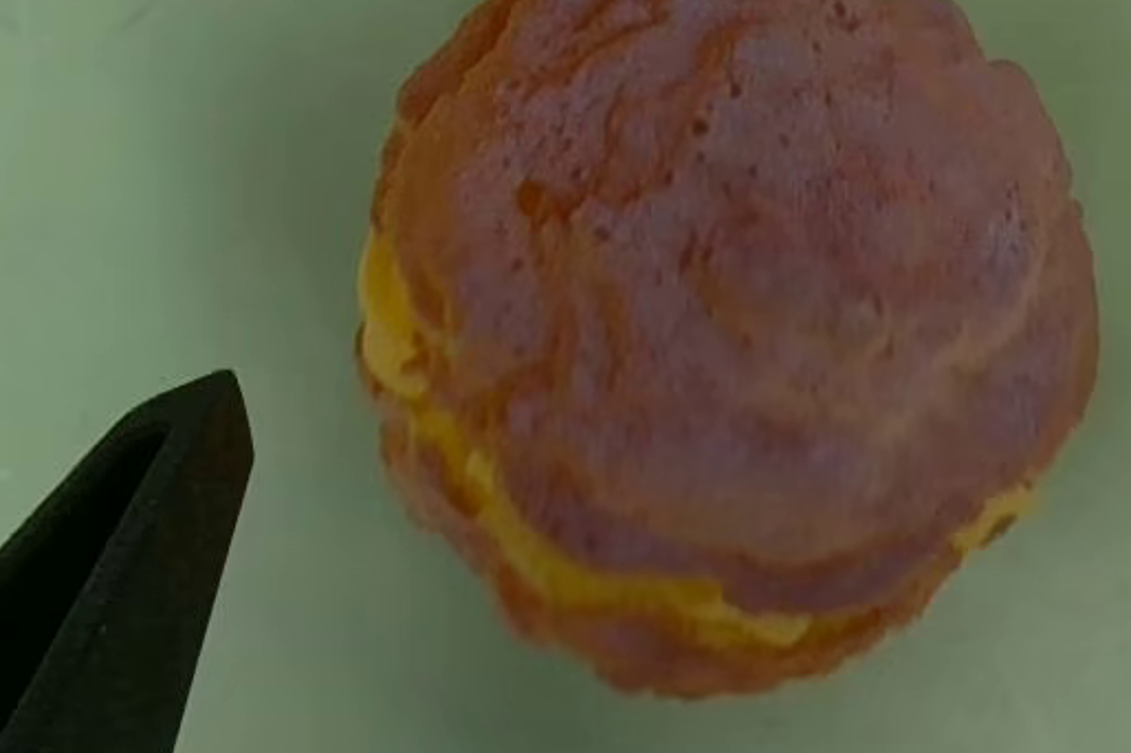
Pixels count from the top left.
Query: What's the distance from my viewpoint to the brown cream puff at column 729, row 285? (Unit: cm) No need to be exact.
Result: The depth is 11 cm.
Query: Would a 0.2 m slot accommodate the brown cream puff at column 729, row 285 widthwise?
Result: yes
